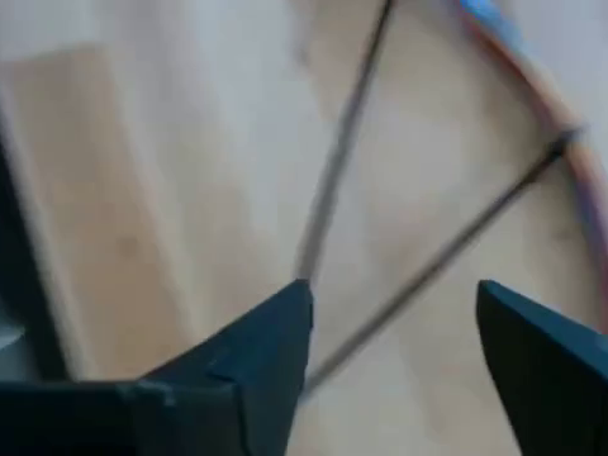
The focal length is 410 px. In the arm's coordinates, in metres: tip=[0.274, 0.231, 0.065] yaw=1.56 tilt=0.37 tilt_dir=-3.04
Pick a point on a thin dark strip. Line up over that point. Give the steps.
Thin dark strip: pixel (452, 248)
Where the gripper would land: (389, 272)
Offset right in the picture ≈ 0.028 m
Offset up in the picture ≈ 0.010 m
Picture right, in the arm's axes = (cos(yaw), sin(yaw)) = (cos(1.56), sin(1.56)) = (0.011, 1.000)
Picture up, in the arm's axes = (-sin(yaw), cos(yaw)) = (-1.000, 0.011)
Move = offset right * picture right + offset up * picture up = 0.028 * (0.011, 1.000) + 0.010 * (-1.000, 0.011) = (-0.010, 0.028) m
Target = tip + move = (0.274, 0.231) + (-0.010, 0.028) = (0.264, 0.259) m
Length of the move = sqrt((-0.010)^2 + 0.028^2) = 0.030 m
Lined up to begin with (within 0.02 m)? 0.030 >= 0.02, so no
